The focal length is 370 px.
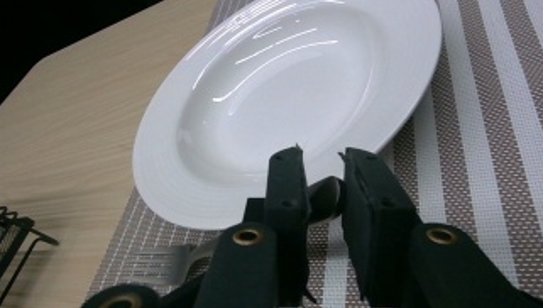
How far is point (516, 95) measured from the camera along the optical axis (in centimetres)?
17.6

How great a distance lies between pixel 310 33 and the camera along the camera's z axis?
27.5cm

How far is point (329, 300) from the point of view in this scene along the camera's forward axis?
0.165 metres

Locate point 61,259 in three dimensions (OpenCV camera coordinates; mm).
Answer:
(-163, 83, 294)

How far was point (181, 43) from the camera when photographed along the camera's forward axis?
0.431 metres

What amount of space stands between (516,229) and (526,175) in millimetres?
26

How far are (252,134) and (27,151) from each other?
0.369m

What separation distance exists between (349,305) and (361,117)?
3.53 inches

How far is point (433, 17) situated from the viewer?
0.186 meters

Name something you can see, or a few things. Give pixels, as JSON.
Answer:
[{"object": "handle", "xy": [323, 195]}]

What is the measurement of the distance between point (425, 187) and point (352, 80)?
0.287 ft

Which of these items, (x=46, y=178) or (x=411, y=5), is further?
(x=46, y=178)

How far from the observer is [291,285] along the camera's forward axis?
0.079 m

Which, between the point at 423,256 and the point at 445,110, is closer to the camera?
the point at 423,256

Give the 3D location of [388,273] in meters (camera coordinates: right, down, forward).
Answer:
(0.025, 0.025, 0.077)

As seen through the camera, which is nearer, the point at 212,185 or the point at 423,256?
the point at 423,256

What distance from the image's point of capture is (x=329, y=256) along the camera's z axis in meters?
0.178

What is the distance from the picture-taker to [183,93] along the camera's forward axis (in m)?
0.287
